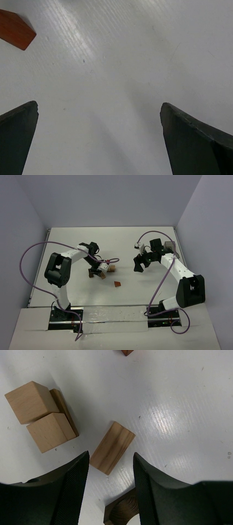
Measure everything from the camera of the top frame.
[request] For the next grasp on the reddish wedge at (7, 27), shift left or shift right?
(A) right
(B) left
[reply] B
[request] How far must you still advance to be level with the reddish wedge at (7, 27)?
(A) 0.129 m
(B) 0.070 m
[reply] A
